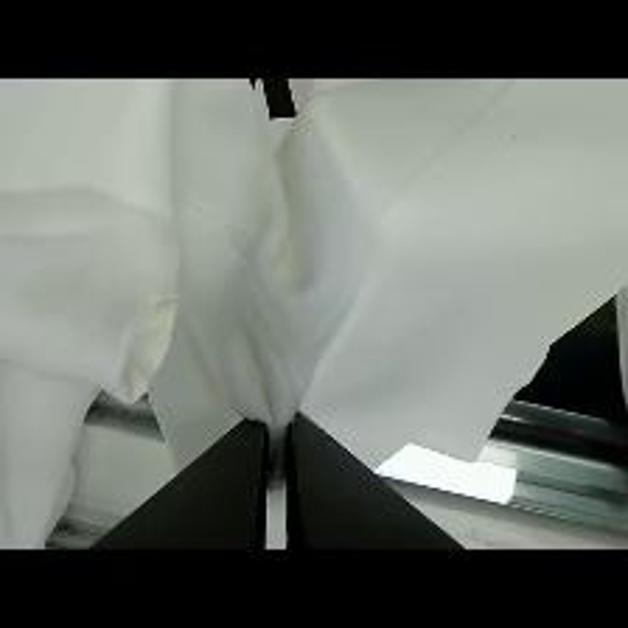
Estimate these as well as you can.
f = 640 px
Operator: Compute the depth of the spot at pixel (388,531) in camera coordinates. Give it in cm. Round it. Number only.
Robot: 13
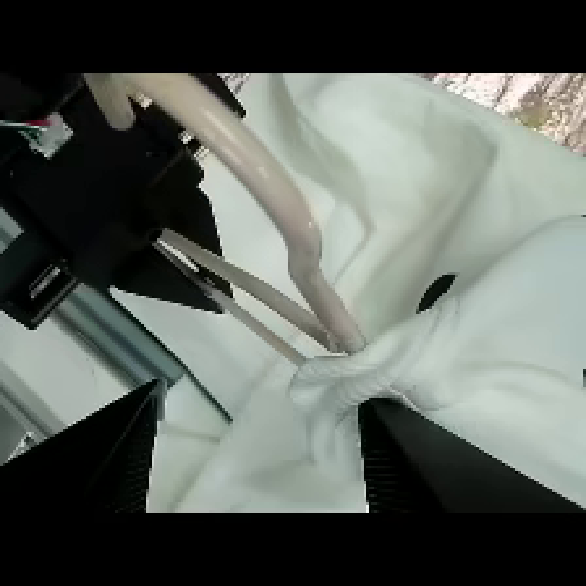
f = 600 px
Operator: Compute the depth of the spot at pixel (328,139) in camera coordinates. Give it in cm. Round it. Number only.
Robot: 42
